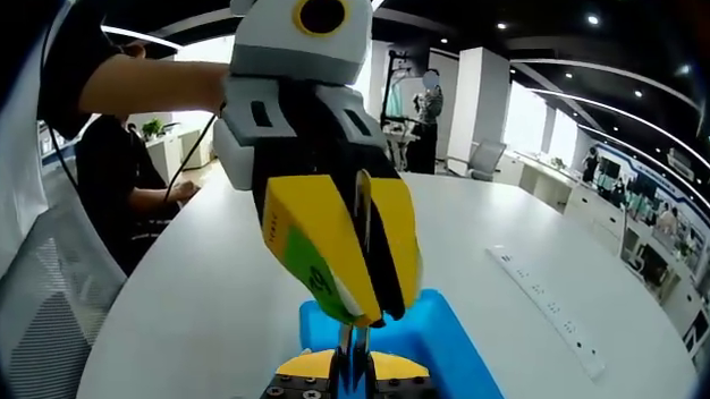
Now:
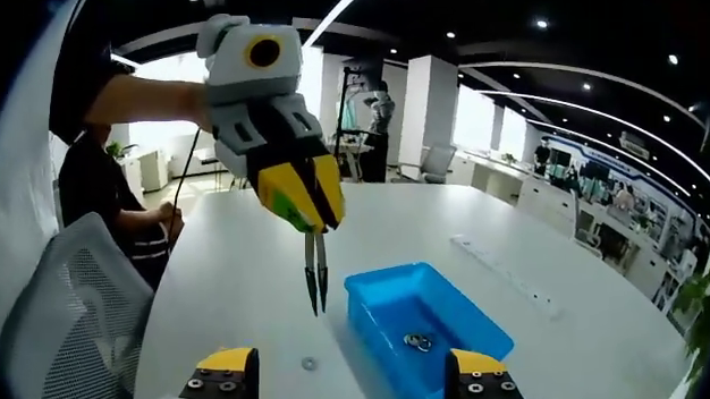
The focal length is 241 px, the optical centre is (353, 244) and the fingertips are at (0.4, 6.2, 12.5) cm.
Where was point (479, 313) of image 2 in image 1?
[493, 386]
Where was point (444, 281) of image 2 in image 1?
[456, 324]
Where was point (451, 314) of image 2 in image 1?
[459, 378]
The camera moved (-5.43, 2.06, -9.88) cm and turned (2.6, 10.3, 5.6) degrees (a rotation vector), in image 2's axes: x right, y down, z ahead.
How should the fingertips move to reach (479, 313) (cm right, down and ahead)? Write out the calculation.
Match in image 1: (493, 386)
Lens distortion: too large to triangulate
Depth by eye ≈ 23.1 cm
Right of the camera ≈ 13.8 cm
Down from the camera ≈ 7.6 cm
Offset = (right, down, depth) - fingertips = (13.8, 7.6, 23.1) - (0.4, 6.2, 12.5) = (13.4, 1.4, 10.6) cm
Would closing now pinch that exact spot? no
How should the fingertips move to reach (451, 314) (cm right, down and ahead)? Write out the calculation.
Match in image 1: (459, 378)
Lens distortion: too large to triangulate
Depth by eye ≈ 26.7 cm
Right of the camera ≈ 12.0 cm
Down from the camera ≈ 8.5 cm
Offset = (right, down, depth) - fingertips = (12.0, 8.5, 26.7) - (0.4, 6.2, 12.5) = (11.6, 2.3, 14.2) cm
Would closing now pinch that exact spot? no
